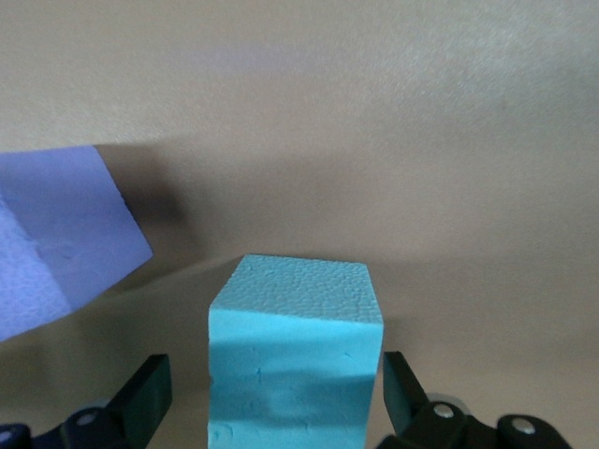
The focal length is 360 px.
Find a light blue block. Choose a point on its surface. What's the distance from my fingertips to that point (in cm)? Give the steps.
Where the fingertips would meet: at (278, 357), depth ≈ 16.4 cm
Light blue block: at (296, 323), depth ≈ 11.9 cm
Ahead = object depth - fingertip depth = 11.9 - 16.4 = -4.5 cm
Right of the fingertips ≈ 0.9 cm
Down from the fingertips ≈ -2.8 cm
Straight-line distance = sqrt(ahead^2 + right^2 + down^2) = sqrt((-4.5)^2 + 0.9^2 + (-2.8)^2) = 5.4 cm
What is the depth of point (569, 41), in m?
0.144
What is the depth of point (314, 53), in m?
0.151
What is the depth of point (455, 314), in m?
0.176
